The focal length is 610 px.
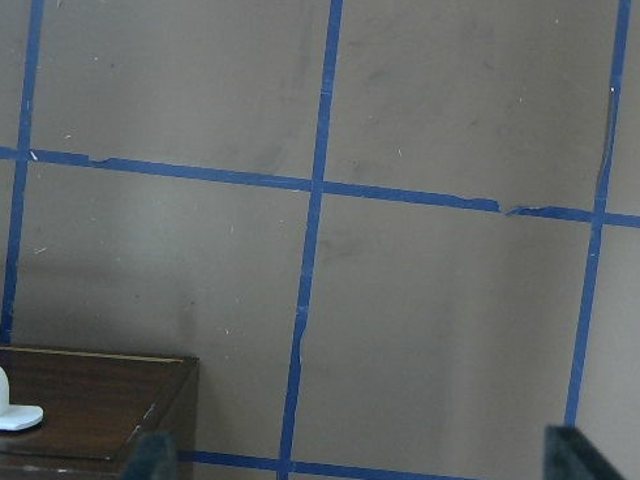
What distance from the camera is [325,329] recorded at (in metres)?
0.511

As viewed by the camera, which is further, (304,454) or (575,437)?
(304,454)

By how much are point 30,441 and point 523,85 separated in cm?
43.8

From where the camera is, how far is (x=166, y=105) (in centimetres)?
49.2

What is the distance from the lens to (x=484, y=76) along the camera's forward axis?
0.499 meters

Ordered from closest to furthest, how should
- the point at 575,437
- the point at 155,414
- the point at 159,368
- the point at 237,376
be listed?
the point at 575,437
the point at 155,414
the point at 159,368
the point at 237,376

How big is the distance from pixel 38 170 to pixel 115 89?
9.2 cm

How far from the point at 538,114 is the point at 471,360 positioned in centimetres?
21.4

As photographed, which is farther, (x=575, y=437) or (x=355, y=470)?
(x=355, y=470)

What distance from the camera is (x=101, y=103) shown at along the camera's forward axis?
0.491m

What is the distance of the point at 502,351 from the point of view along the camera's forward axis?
0.518 meters

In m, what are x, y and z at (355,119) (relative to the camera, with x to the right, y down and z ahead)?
(0.029, -0.100, 0.498)

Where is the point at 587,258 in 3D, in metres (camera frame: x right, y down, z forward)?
(0.225, 0.016, 0.514)

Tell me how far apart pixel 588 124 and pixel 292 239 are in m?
0.264

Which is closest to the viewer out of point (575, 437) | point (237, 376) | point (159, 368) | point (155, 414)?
point (575, 437)

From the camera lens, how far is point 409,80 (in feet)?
1.630

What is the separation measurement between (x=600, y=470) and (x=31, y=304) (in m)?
0.481

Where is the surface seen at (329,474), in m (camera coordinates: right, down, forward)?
(0.008, 0.199, 0.521)

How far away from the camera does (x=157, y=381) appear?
17.50 inches

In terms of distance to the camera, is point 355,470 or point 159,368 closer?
point 159,368

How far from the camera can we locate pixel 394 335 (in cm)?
51.4

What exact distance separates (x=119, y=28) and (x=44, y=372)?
0.906 ft

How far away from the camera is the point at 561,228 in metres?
0.511
